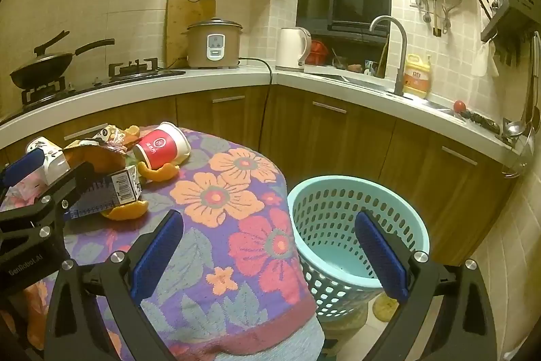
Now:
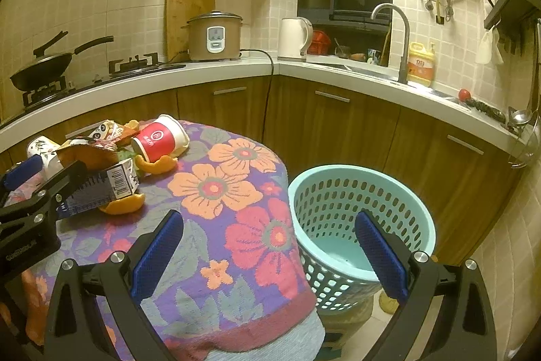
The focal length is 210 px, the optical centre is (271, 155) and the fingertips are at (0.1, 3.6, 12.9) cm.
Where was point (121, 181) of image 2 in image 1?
[125, 187]
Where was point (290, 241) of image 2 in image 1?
[291, 249]
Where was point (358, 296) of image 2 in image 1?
[354, 303]
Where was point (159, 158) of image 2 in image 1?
[161, 166]
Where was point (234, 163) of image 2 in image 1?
[235, 173]
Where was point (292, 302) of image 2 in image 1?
[294, 308]
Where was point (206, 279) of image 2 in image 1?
[212, 286]
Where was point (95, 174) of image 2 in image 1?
[99, 179]
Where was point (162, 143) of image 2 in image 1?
[164, 150]
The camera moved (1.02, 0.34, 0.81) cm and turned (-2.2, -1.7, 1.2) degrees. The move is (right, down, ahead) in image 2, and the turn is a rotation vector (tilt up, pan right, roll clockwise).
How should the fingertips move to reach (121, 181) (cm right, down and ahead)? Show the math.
Same point in image 1: (125, 187)
Lens distortion: too large to triangulate
Depth by eye ≈ 18.5 cm
Right of the camera ≈ -16.5 cm
Down from the camera ≈ 2.8 cm
Offset = (right, down, depth) - fingertips = (-16.5, 2.8, 18.5) - (0.1, 3.6, 12.9) = (-16.6, -0.8, 5.6) cm
Between the fingers? no
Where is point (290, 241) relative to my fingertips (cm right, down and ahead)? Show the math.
Same point in image 1: (291, 249)
Lens distortion: small
Without the rotation = (291, 249) rotated by (2.2, 1.7, -1.2) degrees = (299, 239)
Parallax in x = 299 - 290 = 9 px, too small to triangulate
Depth by eye ≈ 19.6 cm
Right of the camera ≈ 1.8 cm
Down from the camera ≈ 8.6 cm
Offset = (right, down, depth) - fingertips = (1.8, 8.6, 19.6) - (0.1, 3.6, 12.9) = (1.7, 5.0, 6.7) cm
Between the fingers? no
